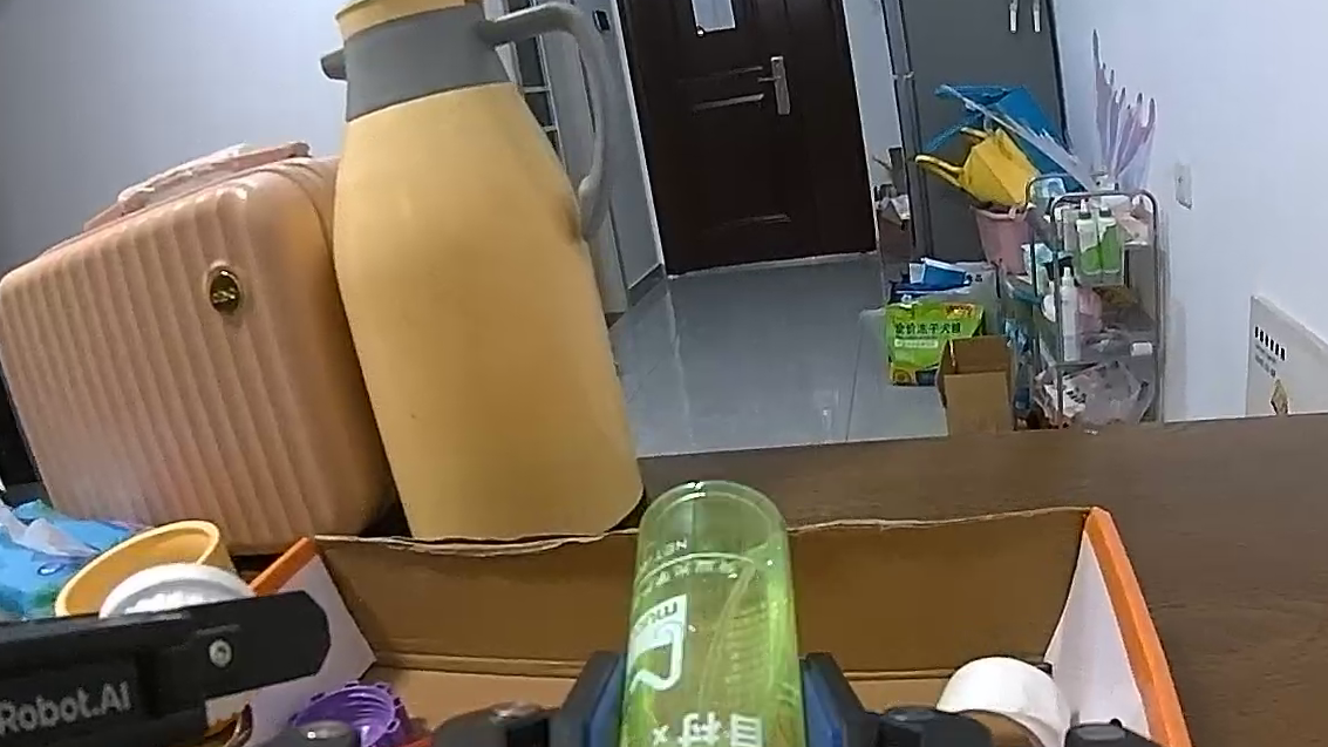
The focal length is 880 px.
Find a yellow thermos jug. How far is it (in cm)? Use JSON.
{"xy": [460, 222], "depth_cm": 40.2}
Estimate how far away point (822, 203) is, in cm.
446.2
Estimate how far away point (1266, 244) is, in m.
1.148
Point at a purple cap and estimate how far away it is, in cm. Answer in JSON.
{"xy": [368, 704], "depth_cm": 32.4}
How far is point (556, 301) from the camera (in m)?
0.436
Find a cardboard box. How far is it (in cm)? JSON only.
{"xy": [974, 375], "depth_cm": 200.1}
